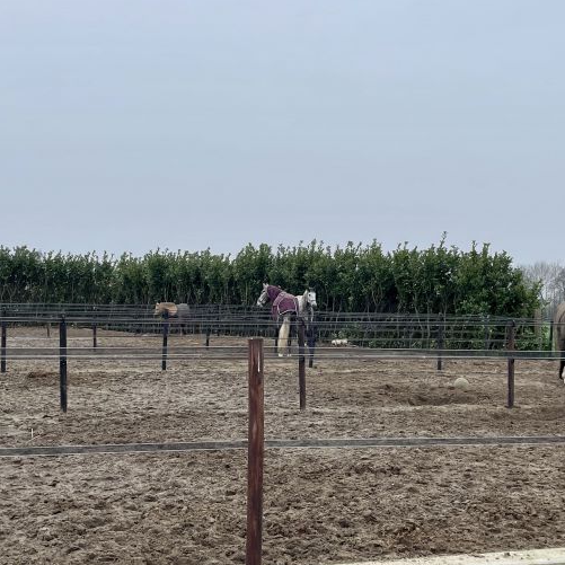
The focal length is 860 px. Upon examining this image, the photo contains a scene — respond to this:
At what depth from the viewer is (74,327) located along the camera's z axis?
26424 mm

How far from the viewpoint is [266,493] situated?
17.2 feet

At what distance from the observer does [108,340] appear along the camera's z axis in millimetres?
22701

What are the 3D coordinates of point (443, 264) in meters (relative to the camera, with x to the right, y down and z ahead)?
(3.66, -0.41, 19.38)

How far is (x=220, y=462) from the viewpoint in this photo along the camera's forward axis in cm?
611

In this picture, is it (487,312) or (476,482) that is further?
(487,312)

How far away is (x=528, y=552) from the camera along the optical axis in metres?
4.22

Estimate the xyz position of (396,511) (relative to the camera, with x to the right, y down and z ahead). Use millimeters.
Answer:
(650, 1306, 4910)

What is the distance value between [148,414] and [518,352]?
3.91m

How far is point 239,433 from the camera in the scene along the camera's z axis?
751 centimetres

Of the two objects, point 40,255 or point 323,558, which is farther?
point 40,255

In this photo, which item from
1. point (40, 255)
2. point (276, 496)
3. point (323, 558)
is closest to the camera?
point (323, 558)

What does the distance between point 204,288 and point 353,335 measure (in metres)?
8.84

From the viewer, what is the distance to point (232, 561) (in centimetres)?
408

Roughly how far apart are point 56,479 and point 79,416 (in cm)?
284

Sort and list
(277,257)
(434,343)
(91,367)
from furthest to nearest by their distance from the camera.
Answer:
(277,257) → (434,343) → (91,367)

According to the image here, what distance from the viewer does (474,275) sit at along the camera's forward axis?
18483 mm

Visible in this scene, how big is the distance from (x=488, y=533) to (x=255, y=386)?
168 centimetres

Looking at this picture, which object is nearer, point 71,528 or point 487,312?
point 71,528

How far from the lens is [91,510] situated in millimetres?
4838

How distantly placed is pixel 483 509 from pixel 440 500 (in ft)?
0.94

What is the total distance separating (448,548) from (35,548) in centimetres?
202

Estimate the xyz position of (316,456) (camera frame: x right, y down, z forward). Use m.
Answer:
(0.25, 1.29, 6.38)
